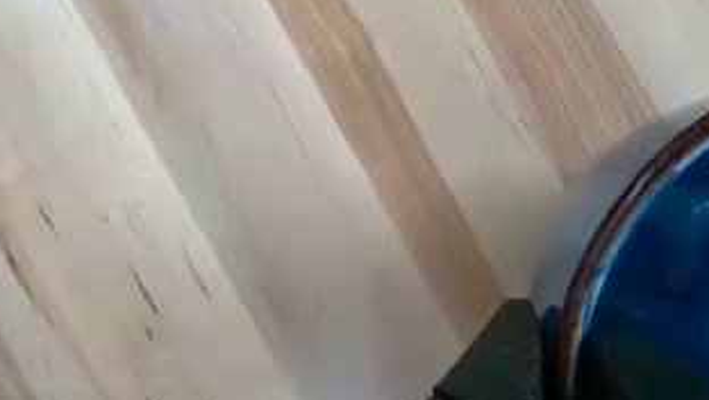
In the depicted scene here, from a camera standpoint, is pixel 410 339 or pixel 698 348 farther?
pixel 410 339

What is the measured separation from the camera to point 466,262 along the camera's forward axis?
0.192 metres

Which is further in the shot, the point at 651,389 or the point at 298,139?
the point at 298,139

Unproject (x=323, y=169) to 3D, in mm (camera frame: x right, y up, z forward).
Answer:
(-7, 8, 196)

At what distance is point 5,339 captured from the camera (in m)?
0.203

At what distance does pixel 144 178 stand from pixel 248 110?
3.2cm

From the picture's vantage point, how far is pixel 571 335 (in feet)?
0.281

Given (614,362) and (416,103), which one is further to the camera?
(416,103)

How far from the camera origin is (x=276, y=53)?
19.7 centimetres

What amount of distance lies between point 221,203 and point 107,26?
0.054 m

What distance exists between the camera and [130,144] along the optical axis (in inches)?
7.90

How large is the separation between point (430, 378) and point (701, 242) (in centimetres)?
7.8

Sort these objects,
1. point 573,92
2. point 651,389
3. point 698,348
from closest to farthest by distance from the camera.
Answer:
1. point 651,389
2. point 698,348
3. point 573,92

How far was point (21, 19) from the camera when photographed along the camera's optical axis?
0.668 feet

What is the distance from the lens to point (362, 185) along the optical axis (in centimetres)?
19.5

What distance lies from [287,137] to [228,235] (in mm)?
29

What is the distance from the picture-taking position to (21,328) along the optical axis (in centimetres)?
20.3

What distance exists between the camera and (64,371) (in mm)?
202

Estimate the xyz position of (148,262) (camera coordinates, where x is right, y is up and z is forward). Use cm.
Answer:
(-5.1, -1.6, 20.0)

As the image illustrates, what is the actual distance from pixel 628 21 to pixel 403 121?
66 millimetres

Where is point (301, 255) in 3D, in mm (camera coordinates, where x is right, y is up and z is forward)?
(-13, -14, 196)

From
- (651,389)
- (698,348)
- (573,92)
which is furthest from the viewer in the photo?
(573,92)
